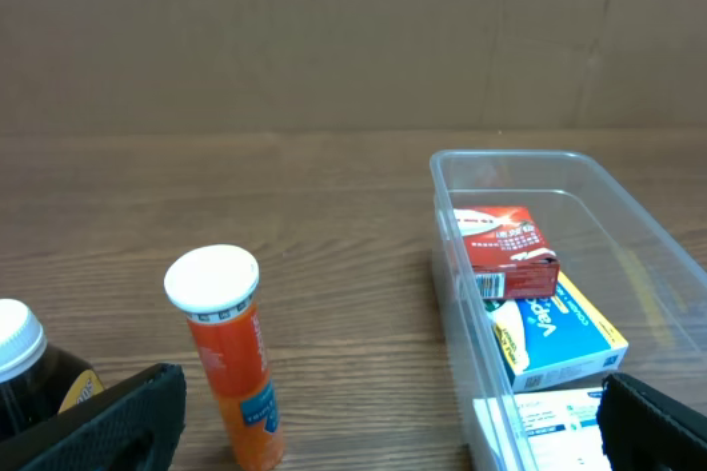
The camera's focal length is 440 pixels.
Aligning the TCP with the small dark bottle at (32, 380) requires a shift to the left.
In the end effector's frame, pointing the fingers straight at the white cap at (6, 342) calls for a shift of 14.7 cm to the left and 3.7 cm down.
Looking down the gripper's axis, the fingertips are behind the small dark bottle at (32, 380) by 6.2 cm.
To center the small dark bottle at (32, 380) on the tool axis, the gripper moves 14.8 cm to the left and 6.0 cm down.
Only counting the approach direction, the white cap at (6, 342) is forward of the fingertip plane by 5.9 cm.
